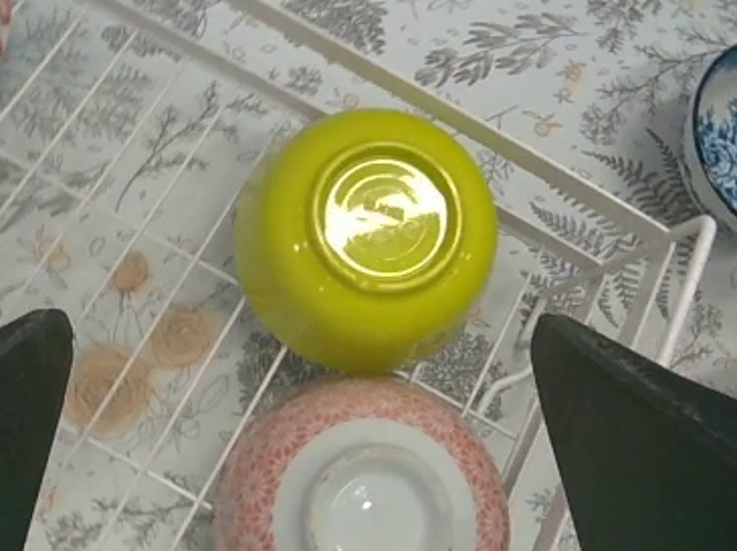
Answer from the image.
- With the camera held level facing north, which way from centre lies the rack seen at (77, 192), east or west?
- west
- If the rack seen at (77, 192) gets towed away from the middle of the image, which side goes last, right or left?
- right
